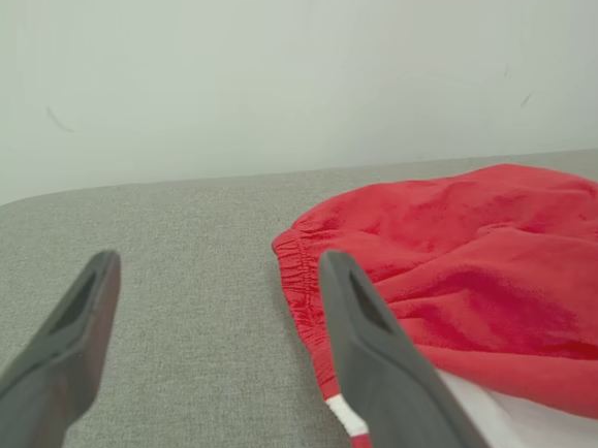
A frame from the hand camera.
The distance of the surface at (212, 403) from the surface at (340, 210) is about 15.2 cm.
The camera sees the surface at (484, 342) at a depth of 25.3 cm.
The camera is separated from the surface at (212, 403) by 25.3 cm.
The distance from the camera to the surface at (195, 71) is 56.6 cm.
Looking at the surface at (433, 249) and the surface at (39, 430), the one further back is the surface at (433, 249).
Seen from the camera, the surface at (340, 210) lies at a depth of 33.9 cm.
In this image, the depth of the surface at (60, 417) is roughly 7.3 cm.
